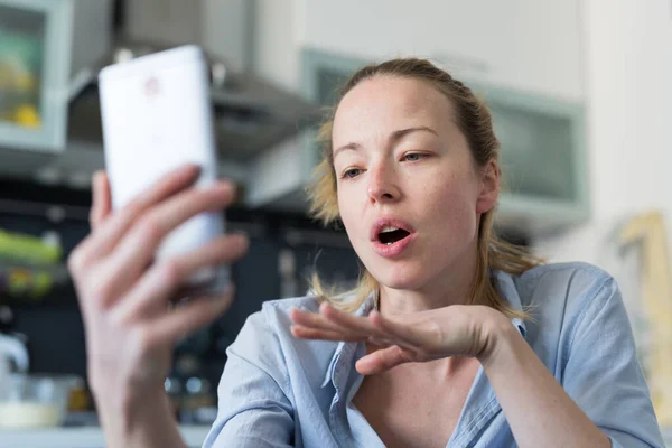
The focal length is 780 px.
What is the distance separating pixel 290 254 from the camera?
2.77 meters

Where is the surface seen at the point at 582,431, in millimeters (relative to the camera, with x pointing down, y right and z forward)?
(215, 255, 802)

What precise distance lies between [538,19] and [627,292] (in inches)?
43.4

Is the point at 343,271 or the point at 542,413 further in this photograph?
the point at 343,271

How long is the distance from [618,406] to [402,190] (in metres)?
0.37

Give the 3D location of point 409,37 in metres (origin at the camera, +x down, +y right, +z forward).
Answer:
(-0.65, 0.26, 2.70)

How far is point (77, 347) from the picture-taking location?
7.90 feet

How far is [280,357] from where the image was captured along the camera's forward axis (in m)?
1.03

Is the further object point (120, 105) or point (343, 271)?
point (343, 271)

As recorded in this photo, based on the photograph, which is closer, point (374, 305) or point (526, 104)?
point (374, 305)

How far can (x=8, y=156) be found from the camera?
2.22 meters

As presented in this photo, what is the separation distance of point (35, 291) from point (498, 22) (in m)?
1.88

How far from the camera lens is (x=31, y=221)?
7.90 ft

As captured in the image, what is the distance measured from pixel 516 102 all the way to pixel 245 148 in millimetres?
1041

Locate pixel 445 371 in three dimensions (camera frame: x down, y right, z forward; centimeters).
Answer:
(21, 16, 111)

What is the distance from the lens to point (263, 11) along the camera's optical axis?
2.62 meters

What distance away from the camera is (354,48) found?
2.59 m

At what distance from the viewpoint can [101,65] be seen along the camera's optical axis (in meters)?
2.10

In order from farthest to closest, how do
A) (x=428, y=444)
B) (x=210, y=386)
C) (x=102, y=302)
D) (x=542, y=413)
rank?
(x=210, y=386) → (x=428, y=444) → (x=542, y=413) → (x=102, y=302)

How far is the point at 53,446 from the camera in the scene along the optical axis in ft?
6.01

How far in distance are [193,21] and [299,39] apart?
1.10 ft

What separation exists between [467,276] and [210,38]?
5.36 ft

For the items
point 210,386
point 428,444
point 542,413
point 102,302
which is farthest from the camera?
point 210,386
